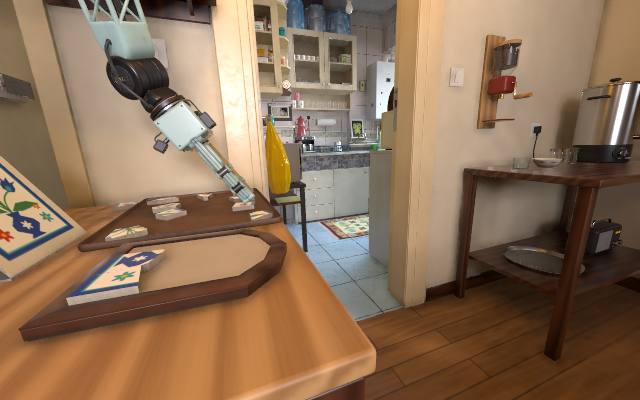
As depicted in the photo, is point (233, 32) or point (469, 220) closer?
point (233, 32)

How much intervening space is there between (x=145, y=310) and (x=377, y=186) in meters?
1.666

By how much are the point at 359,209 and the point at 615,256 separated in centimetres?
209.2

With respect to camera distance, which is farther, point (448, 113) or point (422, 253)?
point (422, 253)

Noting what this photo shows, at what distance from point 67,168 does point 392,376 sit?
1.337 m

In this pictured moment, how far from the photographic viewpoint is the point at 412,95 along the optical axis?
3.685 feet

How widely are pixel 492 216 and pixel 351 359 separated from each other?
1634mm

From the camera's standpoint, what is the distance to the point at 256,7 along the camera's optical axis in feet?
7.261

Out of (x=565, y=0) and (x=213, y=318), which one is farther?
(x=565, y=0)

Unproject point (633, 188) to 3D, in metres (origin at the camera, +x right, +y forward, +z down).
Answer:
(1.820, 1.407, -0.067)

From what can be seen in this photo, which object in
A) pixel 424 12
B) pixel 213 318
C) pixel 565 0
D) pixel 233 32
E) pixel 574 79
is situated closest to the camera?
pixel 213 318

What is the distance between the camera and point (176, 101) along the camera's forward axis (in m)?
0.542

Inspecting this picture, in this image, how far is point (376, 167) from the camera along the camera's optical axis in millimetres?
1771

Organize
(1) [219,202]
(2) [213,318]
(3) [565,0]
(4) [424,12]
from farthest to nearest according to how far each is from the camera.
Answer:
(3) [565,0], (4) [424,12], (1) [219,202], (2) [213,318]

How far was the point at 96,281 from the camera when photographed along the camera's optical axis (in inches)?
10.72

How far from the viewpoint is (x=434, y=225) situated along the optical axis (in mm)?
1318

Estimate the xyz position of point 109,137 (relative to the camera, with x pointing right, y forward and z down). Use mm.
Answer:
(-660, 760, -196)

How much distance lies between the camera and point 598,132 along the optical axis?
1285 mm

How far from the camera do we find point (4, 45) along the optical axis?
2.097 meters

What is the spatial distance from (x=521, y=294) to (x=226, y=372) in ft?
6.016

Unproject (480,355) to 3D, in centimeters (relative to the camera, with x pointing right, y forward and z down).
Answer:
(69.1, 104.3, 66.9)

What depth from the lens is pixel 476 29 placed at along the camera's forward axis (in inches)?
45.63

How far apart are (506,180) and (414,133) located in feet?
2.506
